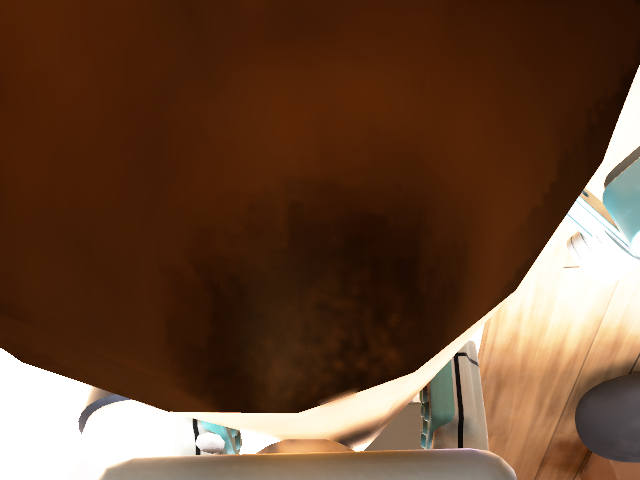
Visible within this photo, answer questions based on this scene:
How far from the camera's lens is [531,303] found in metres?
1.41

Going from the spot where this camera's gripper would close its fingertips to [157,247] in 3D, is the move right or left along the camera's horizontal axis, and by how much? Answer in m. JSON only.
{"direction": "left", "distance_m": 0.017}

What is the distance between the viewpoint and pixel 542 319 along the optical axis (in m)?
1.45

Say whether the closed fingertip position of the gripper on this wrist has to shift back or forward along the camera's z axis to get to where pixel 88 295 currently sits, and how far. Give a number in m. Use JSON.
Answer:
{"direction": "back", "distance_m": 0.085}

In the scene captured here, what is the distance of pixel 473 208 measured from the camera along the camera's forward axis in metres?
0.04

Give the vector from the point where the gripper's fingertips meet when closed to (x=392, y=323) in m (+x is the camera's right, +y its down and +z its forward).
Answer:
(0.011, 0.016, -0.022)

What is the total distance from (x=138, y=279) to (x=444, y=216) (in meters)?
0.03

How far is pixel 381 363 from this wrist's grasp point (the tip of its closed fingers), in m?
0.04

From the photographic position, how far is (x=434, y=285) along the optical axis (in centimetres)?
6.1

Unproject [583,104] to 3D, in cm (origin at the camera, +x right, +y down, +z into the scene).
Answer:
(1.1, -0.6, 2.2)

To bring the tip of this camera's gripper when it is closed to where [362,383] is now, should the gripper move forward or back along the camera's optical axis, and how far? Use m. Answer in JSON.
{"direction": "forward", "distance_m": 0.084}

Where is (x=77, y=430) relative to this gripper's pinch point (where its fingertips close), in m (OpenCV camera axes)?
(-0.182, 0.142, 0.278)

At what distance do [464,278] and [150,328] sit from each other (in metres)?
0.03

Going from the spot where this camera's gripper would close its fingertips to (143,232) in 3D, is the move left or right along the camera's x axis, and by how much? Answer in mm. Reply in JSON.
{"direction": "left", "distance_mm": 17}

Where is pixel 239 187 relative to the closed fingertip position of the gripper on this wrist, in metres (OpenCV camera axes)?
(-0.010, -0.005, -0.063)

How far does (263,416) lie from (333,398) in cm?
25.6

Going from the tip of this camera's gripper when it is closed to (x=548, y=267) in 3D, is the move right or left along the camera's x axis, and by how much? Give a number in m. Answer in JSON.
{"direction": "right", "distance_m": 0.559}

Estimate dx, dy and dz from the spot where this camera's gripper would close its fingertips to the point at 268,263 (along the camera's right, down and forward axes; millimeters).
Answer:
(-9, 4, -41)

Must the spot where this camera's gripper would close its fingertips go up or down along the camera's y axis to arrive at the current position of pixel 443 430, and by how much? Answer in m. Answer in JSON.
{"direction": "down", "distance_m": 0.029}

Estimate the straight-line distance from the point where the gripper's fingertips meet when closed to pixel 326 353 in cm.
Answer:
5.0
